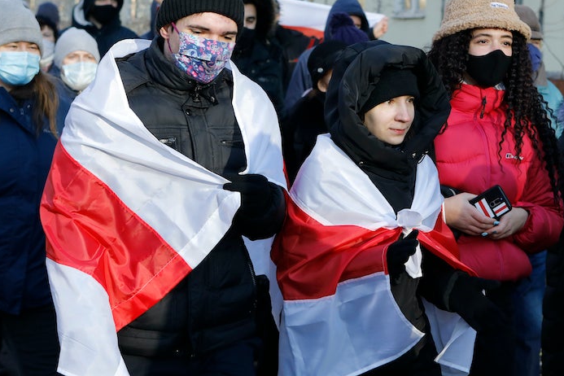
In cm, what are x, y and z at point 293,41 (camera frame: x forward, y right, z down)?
(968, 10, -133)

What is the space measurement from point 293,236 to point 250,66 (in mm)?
4364

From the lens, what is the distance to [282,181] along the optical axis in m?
4.14

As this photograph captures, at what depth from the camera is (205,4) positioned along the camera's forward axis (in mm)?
3959

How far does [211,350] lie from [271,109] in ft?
3.24

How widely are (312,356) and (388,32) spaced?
16308 mm

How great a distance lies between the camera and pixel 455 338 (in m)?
4.13

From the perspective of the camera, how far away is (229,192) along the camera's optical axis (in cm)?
378

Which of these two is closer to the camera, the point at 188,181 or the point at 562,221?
the point at 188,181

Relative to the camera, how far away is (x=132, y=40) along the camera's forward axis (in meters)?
4.25

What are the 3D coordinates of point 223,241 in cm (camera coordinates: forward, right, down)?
(395, -22, 20)

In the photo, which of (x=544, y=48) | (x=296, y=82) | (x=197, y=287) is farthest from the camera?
(x=544, y=48)

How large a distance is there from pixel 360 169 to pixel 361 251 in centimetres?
31

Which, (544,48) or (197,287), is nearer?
(197,287)

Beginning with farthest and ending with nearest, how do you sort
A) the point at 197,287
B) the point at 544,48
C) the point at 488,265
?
1. the point at 544,48
2. the point at 488,265
3. the point at 197,287

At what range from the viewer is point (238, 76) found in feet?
13.7

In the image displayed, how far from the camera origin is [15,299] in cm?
501

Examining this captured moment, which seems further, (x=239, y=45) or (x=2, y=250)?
(x=239, y=45)

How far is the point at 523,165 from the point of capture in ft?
15.4

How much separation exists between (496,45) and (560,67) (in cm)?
1063

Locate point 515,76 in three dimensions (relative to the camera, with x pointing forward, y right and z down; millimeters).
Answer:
(4729, 1036, -496)

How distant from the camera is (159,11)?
4.12 m

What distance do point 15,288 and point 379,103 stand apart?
2.04 meters
